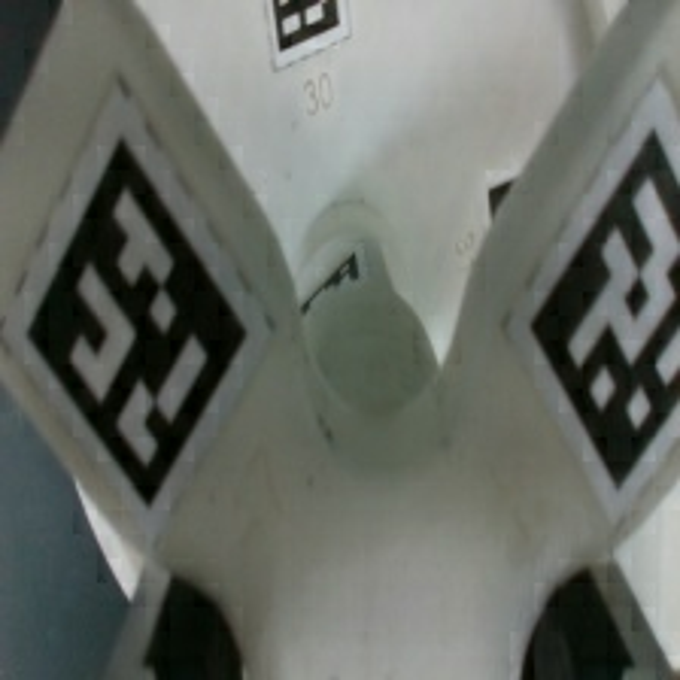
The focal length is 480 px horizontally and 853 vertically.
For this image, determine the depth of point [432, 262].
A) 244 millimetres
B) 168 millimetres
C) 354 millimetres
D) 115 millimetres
B)
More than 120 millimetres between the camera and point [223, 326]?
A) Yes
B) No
B)
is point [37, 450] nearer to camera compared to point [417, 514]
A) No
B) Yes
A)
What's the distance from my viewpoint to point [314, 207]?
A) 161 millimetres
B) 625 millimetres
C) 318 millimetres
A)
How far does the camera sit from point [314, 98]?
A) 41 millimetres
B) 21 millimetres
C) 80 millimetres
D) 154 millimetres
D)
